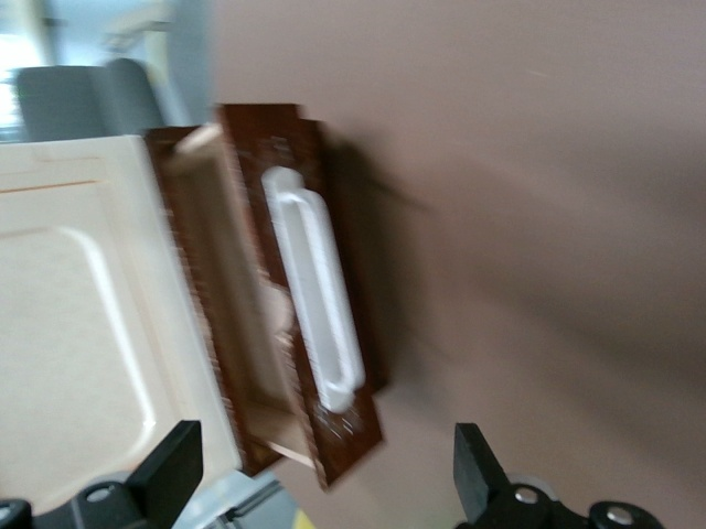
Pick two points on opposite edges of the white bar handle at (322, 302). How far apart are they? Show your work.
Physical size ≈ 23.1 cm
Edges: (287, 168), (350, 406)
Size in pixels = √((350 - 287)² + (406 - 168)²) = 246 px
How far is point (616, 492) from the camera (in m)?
0.387
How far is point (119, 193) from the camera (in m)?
0.372
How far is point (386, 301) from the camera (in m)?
0.524
